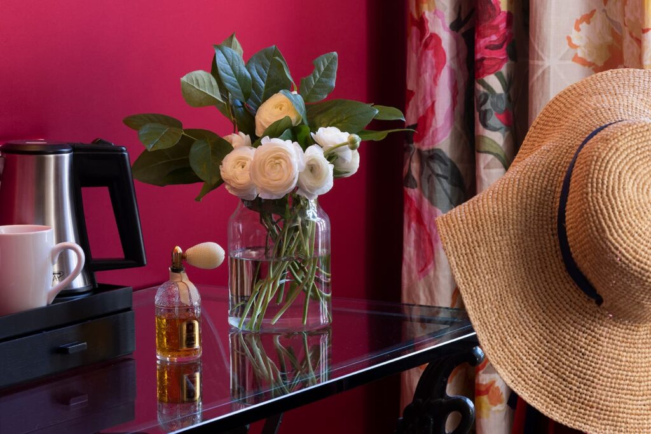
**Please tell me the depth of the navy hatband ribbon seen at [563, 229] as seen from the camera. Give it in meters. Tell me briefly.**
Looking through the camera, the navy hatband ribbon seen at [563, 229] is about 1.323 meters away.

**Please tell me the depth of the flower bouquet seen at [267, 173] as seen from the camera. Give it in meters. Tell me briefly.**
Looking through the camera, the flower bouquet seen at [267, 173] is about 1.370 meters away.

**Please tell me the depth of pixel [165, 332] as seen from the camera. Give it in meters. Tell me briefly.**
Looking through the camera, pixel [165, 332] is about 1.373 meters away.

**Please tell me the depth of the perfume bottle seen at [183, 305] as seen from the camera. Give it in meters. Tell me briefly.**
Looking through the camera, the perfume bottle seen at [183, 305] is about 1.378 meters away.

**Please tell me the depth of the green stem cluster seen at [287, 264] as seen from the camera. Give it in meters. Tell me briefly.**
Looking through the camera, the green stem cluster seen at [287, 264] is about 1.454 meters away.

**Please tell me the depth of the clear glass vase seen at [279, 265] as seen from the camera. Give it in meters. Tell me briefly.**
Looking through the camera, the clear glass vase seen at [279, 265] is about 1.451 meters away.

